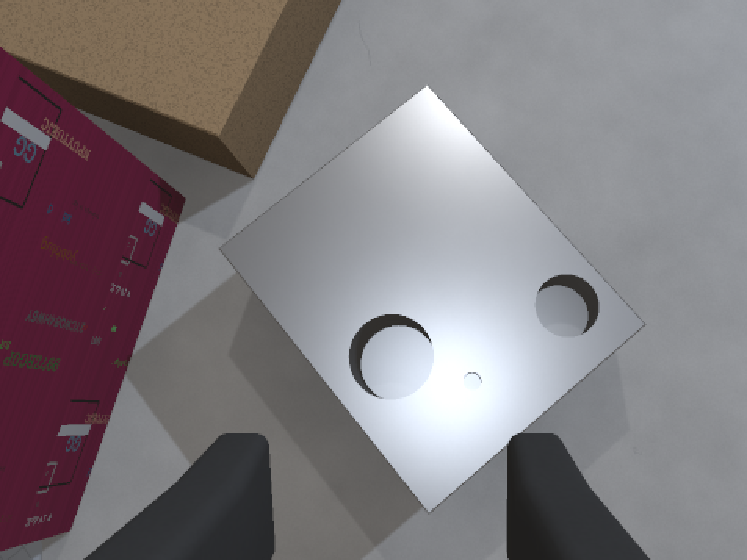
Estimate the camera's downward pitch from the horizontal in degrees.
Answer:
77°
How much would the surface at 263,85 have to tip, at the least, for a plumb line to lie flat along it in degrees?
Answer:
0°
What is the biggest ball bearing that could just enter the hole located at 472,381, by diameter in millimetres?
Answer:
7 millimetres
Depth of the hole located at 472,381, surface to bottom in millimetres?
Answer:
7 millimetres
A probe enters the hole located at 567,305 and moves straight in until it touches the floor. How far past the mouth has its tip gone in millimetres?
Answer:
24 millimetres
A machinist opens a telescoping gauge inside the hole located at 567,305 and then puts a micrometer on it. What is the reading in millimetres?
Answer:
24 millimetres
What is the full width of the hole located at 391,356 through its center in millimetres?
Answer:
32 millimetres
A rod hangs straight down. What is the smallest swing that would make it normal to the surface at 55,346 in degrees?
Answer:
90°
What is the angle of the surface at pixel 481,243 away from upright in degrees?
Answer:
90°
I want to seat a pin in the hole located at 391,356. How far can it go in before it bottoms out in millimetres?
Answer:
36 millimetres
